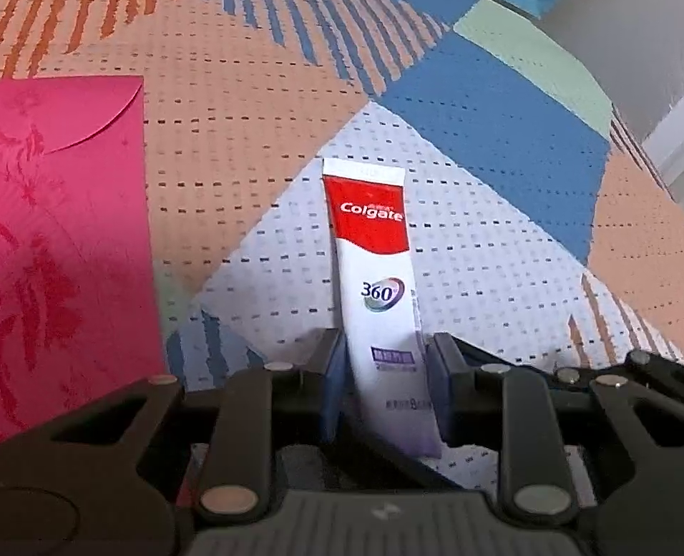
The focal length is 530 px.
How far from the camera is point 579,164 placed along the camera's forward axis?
27.1cm

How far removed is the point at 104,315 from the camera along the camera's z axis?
149 mm

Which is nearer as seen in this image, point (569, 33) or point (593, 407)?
point (593, 407)

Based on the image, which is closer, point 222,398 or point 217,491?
point 217,491

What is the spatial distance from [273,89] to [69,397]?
150 mm

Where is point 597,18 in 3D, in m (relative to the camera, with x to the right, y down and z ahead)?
(0.335, -0.337, 0.583)

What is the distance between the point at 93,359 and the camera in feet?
0.464

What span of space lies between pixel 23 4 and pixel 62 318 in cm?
17.1

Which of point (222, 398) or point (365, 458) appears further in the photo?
point (365, 458)

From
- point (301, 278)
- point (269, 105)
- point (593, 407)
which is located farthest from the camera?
point (269, 105)

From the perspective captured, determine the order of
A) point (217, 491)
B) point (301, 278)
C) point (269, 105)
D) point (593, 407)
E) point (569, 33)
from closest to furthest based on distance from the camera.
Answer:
point (217, 491), point (593, 407), point (301, 278), point (269, 105), point (569, 33)

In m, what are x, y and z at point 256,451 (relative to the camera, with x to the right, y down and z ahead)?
(-0.013, 0.026, 0.076)

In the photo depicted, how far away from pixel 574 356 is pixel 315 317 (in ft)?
0.352

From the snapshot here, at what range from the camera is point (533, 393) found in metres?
0.091

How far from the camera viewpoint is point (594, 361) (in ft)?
0.659

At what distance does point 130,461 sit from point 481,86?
26.7 cm

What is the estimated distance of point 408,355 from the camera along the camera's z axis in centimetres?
17.2

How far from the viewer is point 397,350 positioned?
0.171 metres

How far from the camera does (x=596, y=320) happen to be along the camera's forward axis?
212 mm

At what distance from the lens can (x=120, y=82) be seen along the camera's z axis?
0.193 meters

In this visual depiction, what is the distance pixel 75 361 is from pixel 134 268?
36mm

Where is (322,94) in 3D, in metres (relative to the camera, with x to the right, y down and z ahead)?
(-0.009, -0.081, 0.225)

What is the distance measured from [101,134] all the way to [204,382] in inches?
3.90
